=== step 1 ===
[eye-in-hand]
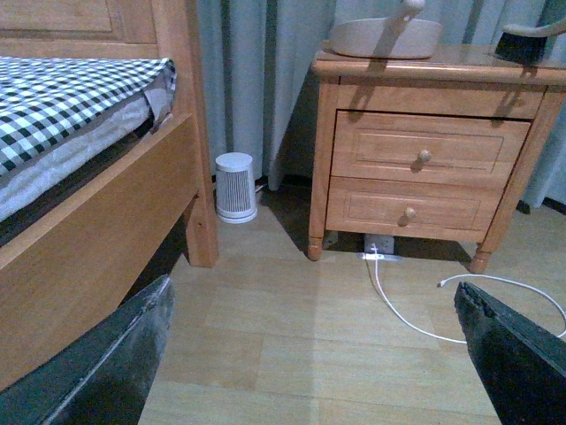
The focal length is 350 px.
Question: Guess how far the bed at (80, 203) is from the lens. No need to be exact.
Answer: around 36 centimeters

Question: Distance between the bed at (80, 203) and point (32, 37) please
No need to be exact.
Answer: around 49 centimeters

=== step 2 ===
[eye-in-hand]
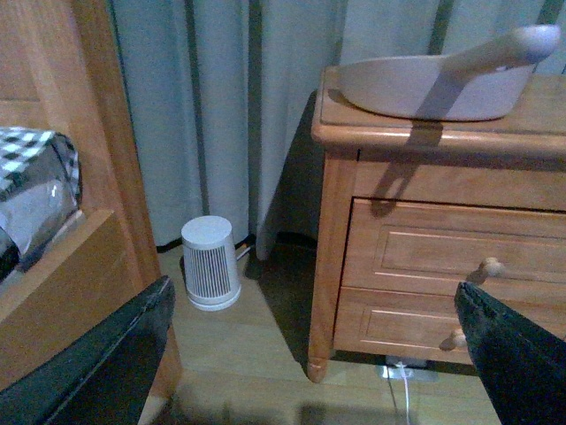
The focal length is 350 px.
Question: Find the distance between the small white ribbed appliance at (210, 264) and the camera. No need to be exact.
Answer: around 78 centimeters

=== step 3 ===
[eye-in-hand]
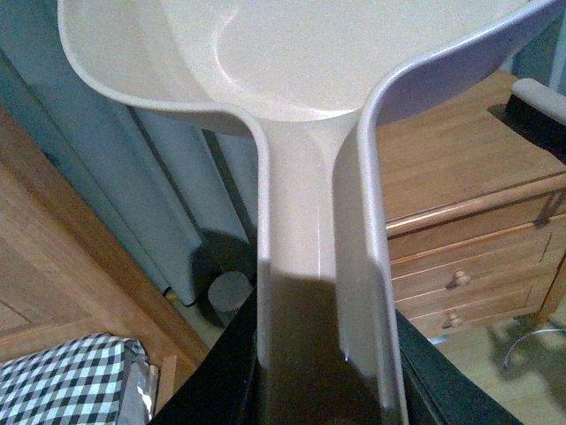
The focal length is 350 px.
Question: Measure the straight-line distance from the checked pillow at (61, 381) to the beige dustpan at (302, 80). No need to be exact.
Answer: around 50 centimeters

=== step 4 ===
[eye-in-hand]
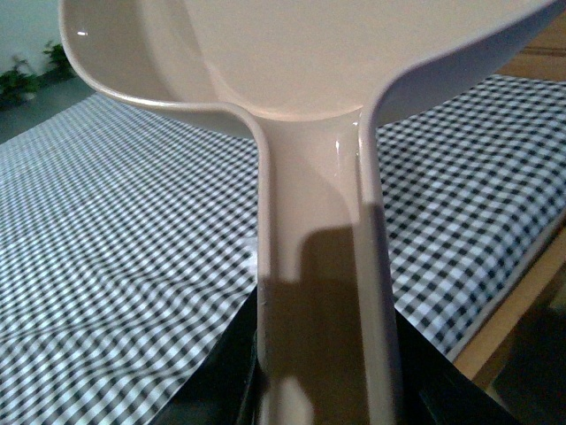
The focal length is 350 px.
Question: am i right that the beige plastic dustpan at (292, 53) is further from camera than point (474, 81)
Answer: yes

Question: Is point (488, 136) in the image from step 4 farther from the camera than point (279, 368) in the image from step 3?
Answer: yes

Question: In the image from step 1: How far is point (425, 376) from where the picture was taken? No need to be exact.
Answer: around 66 centimeters

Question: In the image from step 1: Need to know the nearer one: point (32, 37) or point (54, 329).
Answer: point (54, 329)

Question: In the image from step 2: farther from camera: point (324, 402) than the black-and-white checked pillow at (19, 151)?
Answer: yes

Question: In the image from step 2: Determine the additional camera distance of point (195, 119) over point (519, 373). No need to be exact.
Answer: around 75 centimeters

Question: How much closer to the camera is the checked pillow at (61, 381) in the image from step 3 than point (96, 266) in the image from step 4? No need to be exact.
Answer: 11 centimeters

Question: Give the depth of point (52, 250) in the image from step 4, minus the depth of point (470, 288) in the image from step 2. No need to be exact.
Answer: 54 centimeters

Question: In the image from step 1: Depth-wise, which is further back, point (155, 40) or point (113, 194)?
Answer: point (155, 40)

